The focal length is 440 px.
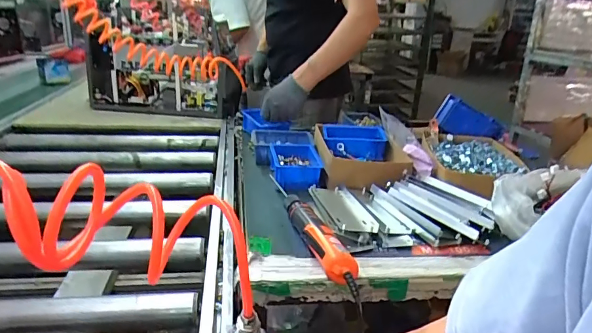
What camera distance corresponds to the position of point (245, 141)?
46.84 inches

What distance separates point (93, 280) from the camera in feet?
3.067

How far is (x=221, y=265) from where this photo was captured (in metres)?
0.671

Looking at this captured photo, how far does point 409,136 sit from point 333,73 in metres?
0.341

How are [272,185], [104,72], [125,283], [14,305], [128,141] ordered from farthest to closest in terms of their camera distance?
1. [104,72]
2. [128,141]
3. [125,283]
4. [272,185]
5. [14,305]

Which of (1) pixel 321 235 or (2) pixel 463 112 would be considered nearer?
(1) pixel 321 235

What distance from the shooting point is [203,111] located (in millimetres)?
1546

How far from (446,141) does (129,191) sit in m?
0.846

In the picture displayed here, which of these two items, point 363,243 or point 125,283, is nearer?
point 363,243

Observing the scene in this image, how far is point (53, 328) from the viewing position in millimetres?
576

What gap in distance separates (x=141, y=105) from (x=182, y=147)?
0.349 m

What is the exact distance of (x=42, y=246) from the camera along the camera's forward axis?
307mm

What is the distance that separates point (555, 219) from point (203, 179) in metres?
0.846

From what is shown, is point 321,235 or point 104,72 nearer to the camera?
point 321,235

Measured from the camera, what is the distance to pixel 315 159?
0.989 metres

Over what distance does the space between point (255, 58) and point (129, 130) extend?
1.979ft

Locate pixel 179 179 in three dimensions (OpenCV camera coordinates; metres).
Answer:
(-0.271, 0.031, 1.015)

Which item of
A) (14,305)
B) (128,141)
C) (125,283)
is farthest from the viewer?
(128,141)

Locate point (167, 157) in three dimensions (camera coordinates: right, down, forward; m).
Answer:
(-0.340, -0.023, 1.155)

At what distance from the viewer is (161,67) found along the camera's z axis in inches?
55.88

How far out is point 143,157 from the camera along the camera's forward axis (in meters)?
1.143

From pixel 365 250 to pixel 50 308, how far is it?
44.8 centimetres

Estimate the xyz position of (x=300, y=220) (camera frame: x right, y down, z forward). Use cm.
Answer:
(0.7, 8.8, 71.1)
